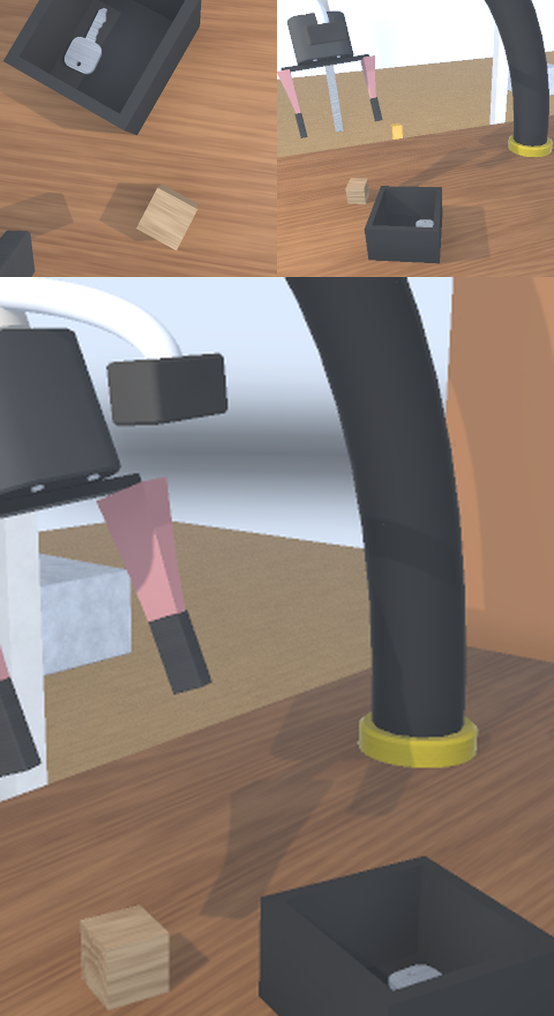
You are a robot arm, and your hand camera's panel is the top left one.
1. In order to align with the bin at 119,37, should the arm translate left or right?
Left
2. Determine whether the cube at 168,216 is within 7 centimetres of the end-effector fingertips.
Nope
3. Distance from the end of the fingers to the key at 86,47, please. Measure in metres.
0.19 metres
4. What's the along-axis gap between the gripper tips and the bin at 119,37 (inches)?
7 inches
